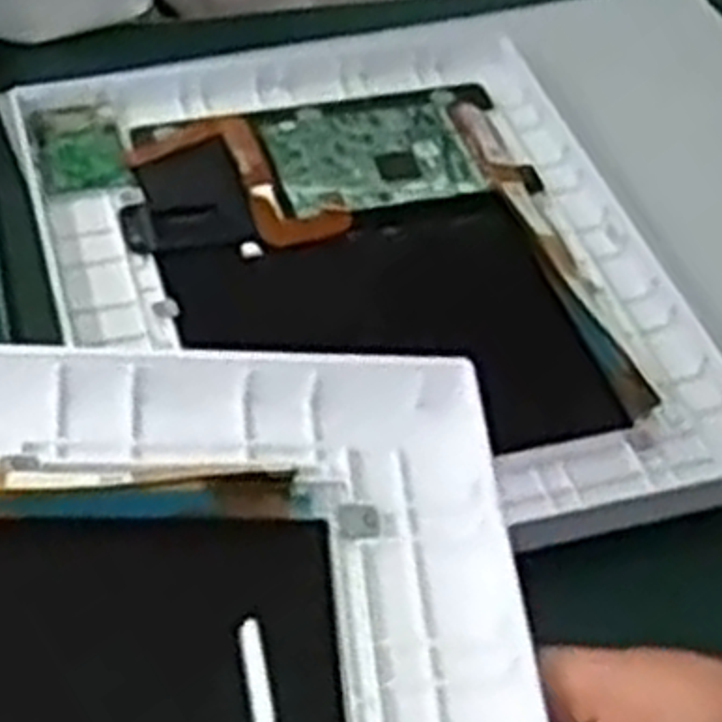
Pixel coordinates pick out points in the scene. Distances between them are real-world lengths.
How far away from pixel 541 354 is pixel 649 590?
0.184 metres

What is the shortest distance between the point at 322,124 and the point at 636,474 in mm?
239

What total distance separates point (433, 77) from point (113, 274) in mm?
215

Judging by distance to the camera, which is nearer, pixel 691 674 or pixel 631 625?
pixel 691 674

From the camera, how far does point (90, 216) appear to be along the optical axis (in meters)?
0.638

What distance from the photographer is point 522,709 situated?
34.0cm

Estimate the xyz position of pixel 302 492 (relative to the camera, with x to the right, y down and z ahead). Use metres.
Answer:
(-0.015, 0.035, 0.382)

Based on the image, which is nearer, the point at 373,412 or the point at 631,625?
the point at 373,412

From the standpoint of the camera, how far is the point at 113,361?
1.271ft

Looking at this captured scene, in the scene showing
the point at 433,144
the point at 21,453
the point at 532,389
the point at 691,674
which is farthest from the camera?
the point at 433,144

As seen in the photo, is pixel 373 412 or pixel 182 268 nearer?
pixel 373 412

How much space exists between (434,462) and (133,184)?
1.006 ft

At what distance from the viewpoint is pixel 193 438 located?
1.270ft

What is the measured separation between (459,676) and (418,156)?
14.37 inches

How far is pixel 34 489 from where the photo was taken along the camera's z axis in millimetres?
358

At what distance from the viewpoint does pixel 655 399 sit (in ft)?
1.884

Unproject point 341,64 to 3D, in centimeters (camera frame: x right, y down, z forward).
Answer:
(-1.0, -15.1, 72.6)

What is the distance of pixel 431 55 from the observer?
0.734 m

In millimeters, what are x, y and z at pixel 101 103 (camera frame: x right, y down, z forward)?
(-125, -124, 692)

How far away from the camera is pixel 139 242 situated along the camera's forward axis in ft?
2.061

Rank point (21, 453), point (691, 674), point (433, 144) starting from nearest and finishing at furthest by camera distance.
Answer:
point (691, 674)
point (21, 453)
point (433, 144)

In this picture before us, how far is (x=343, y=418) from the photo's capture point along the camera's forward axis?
1.316 ft

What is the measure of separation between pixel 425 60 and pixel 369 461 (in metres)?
0.387
